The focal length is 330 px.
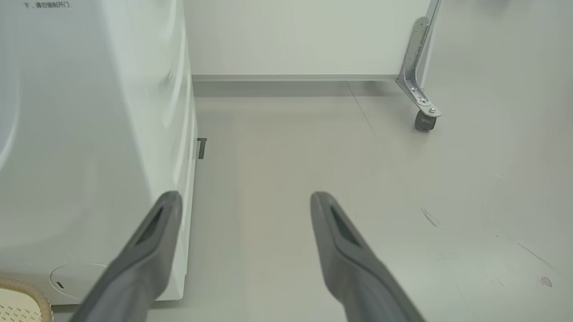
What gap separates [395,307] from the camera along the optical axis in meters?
0.075

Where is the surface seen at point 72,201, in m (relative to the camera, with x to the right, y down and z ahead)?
(-0.220, 0.040, 0.305)

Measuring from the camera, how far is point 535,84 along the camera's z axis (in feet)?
4.092

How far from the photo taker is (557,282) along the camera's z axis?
588mm

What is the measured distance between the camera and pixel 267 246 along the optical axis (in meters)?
0.594

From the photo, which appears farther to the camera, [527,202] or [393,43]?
[393,43]

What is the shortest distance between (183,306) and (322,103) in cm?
75.2

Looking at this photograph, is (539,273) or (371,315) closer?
(371,315)

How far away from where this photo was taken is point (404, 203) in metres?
0.718

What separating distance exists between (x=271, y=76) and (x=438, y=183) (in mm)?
520

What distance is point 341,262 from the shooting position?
9.2 centimetres

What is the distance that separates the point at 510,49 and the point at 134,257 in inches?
71.10

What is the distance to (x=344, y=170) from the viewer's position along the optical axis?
2.591ft

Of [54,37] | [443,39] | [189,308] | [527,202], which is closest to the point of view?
[54,37]

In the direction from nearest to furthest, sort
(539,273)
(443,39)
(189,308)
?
1. (189,308)
2. (539,273)
3. (443,39)

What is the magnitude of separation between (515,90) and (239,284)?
3.716 feet

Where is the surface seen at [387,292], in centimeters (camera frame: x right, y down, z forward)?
(2.4, 3.1, 7.9)

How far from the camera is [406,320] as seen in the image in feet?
0.234

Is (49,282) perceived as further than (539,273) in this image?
No

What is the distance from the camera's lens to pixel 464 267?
0.597 meters

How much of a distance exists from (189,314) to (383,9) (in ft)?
2.860

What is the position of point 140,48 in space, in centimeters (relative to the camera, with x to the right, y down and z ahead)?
(-13.9, -10.8, 30.5)

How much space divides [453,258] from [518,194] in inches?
10.69
